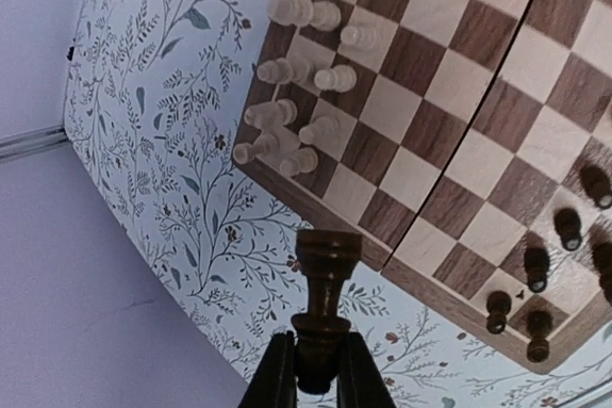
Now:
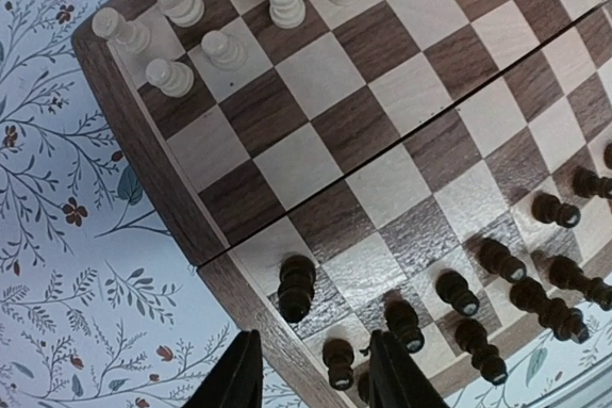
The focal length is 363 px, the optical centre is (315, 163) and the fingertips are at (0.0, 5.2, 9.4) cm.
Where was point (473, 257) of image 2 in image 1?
[578, 189]
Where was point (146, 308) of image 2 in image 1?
[367, 309]
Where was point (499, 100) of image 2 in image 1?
[533, 46]
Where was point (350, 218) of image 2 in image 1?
[462, 199]
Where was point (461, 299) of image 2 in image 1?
[564, 237]
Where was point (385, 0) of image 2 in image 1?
[399, 26]
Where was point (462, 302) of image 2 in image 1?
[565, 238]
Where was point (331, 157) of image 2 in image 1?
[426, 162]
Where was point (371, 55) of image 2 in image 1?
[415, 74]
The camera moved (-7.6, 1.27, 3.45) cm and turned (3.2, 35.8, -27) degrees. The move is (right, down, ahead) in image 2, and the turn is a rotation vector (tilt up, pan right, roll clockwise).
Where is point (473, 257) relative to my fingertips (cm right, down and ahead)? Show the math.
In image 1: (578, 189)
Lens distortion: too large to triangulate
Depth ~ 16.4 cm
Right of the camera ~ 7.8 cm
Down from the camera ~ 4.6 cm
Offset = (right, down, depth) - fingertips = (7.8, 4.6, 16.4) - (0.0, 5.2, 9.4) = (7.8, -0.6, 7.0) cm
Is that point where the fingertips would close? no
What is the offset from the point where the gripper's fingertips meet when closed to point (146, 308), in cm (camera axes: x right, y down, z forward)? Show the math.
In image 1: (367, 309)
Lens distortion: too large to triangulate
Depth ~ 19.3 cm
Right of the camera ~ -10.3 cm
Down from the camera ~ 8.8 cm
Offset = (right, down, depth) - fingertips = (-10.3, 8.8, 19.3) - (0.0, 5.2, 9.4) = (-10.3, 3.6, 9.9) cm
Is that point where the fingertips would close? no
